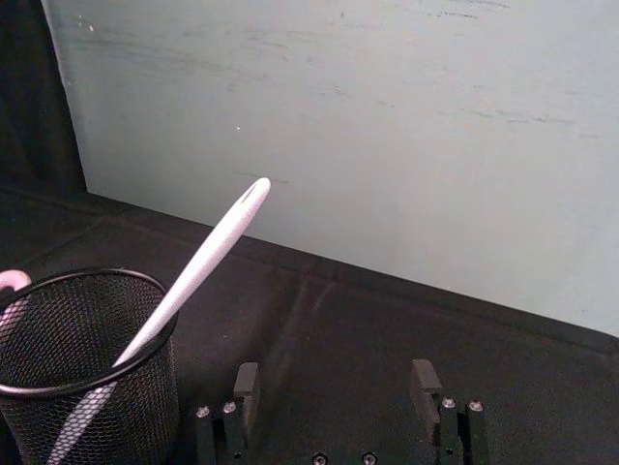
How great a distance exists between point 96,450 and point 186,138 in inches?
27.50

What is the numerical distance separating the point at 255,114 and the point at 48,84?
449 mm

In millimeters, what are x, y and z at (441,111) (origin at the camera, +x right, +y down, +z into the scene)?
(216, -197, 618)

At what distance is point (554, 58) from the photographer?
0.540 meters

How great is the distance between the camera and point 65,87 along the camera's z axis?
825 millimetres

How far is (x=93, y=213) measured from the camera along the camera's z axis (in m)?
0.466

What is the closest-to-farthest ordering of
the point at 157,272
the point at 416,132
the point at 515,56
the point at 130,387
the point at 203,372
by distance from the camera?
the point at 130,387 < the point at 203,372 < the point at 157,272 < the point at 515,56 < the point at 416,132

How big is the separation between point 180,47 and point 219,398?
655mm

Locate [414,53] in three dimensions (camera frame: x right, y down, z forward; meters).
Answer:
(0.165, -0.280, 0.592)

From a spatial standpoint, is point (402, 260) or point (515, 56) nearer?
point (515, 56)

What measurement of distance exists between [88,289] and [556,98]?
64.6cm

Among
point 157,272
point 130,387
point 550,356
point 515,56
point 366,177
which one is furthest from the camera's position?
point 366,177

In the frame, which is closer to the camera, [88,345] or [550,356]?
[88,345]

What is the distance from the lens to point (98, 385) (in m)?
0.156

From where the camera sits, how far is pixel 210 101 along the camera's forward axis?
73.7 cm

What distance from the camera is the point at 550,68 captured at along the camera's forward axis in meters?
0.546

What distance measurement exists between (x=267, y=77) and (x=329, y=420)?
588 millimetres

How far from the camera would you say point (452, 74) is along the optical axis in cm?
58.9

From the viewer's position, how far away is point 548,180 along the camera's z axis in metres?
0.616

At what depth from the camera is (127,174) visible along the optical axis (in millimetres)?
887

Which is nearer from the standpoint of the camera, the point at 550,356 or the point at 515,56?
the point at 550,356

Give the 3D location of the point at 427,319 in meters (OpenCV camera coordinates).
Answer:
(0.113, 0.082, 0.363)

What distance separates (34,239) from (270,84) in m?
0.450
